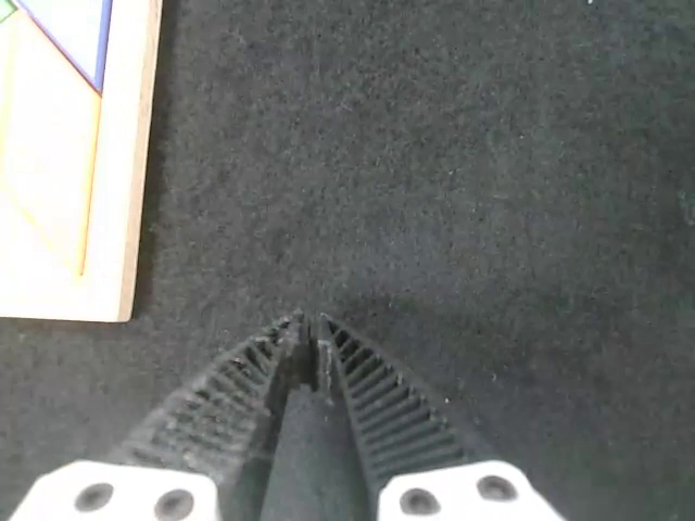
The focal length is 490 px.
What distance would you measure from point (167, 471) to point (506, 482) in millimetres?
54

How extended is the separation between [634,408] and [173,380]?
136 millimetres

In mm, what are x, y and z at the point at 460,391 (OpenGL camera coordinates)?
(30, -39, -145)

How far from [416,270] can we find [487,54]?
7.1 centimetres

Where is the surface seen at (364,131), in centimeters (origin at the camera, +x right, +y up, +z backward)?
(0.1, 4.0, -15.2)

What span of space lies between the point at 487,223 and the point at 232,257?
0.256 feet

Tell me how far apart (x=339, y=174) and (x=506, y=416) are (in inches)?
3.46

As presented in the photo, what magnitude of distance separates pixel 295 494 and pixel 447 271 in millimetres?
79

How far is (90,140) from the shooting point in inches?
5.81

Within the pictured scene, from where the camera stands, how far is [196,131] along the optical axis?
152 mm

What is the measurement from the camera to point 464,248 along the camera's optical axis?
14.9 centimetres

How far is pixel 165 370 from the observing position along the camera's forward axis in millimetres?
147

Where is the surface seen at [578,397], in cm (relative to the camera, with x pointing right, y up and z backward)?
(6.4, -4.0, -14.5)

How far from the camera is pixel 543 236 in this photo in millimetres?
149

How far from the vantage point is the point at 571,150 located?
151 millimetres

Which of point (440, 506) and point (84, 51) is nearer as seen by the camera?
point (440, 506)

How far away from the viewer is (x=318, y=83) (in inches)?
6.04

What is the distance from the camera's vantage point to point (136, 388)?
14.6 cm

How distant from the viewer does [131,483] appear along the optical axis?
75mm

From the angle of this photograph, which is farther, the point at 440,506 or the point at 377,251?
the point at 377,251
